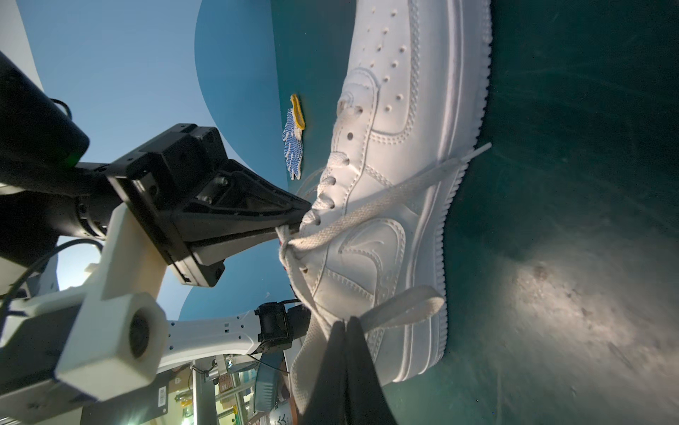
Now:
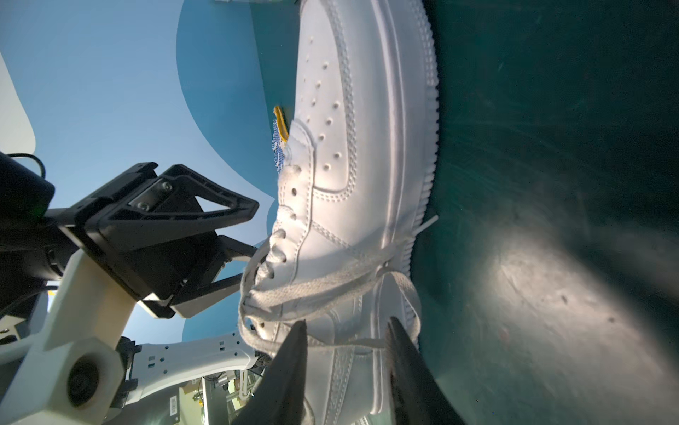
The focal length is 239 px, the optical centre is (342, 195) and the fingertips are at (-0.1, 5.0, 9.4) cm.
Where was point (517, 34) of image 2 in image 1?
out of view
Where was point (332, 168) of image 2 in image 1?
[392, 110]
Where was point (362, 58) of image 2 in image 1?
[430, 7]
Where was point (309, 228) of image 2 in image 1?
[362, 172]
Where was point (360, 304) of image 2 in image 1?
[402, 255]
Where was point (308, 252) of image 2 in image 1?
[358, 196]
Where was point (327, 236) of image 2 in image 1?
[379, 180]
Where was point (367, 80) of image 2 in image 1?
[432, 28]
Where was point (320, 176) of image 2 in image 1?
[380, 118]
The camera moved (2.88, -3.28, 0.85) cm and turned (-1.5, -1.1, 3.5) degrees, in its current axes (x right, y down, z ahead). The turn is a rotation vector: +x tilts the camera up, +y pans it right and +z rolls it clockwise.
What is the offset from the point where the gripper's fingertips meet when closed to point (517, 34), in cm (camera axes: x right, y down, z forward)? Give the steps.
Same point in image 1: out of view, so can't triangulate
Estimated depth ≈ 8.0 cm
Right of the camera ≈ 5.9 cm
Down from the camera ≈ -5.1 cm
Offset = (right, down, depth) - fingertips = (5.9, -5.1, 8.0) - (-0.1, 5.0, 9.4) = (6.0, -10.1, -1.4) cm
Between the fingers? no
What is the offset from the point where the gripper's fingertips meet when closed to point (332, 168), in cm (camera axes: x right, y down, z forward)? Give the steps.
Same point in image 1: (392, 110)
Lens distortion: small, but non-square pixels can throw off triangulation
Estimated depth ≈ 10.8 cm
Right of the camera = (x - centre x) × depth / focal length = (332 - 342) × 10.8 / 239 = -0.5 cm
Down from the camera = (y - centre y) × depth / focal length = (168 - 195) × 10.8 / 239 = -1.2 cm
Offset = (right, down, depth) - fingertips = (-0.5, -1.2, 10.8) - (-0.1, 5.0, 9.4) = (-0.4, -6.2, 1.4) cm
Between the fingers? no
